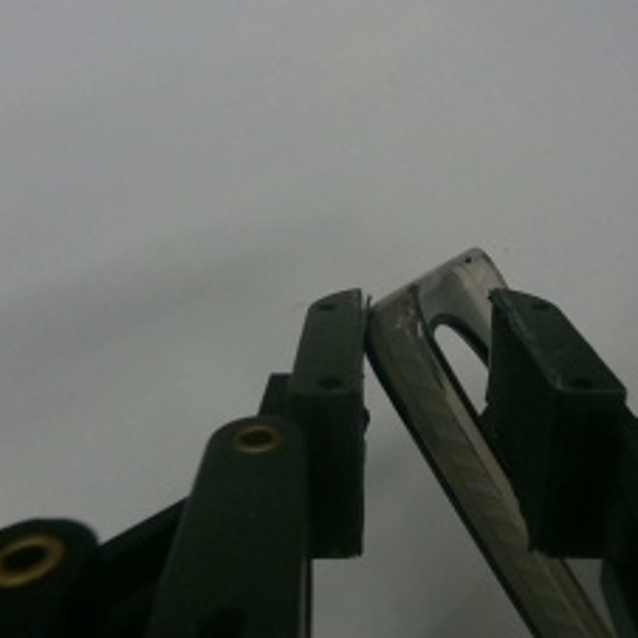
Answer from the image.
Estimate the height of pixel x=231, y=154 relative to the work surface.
0.0cm
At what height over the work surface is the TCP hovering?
11.3cm
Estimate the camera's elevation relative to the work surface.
20.9cm
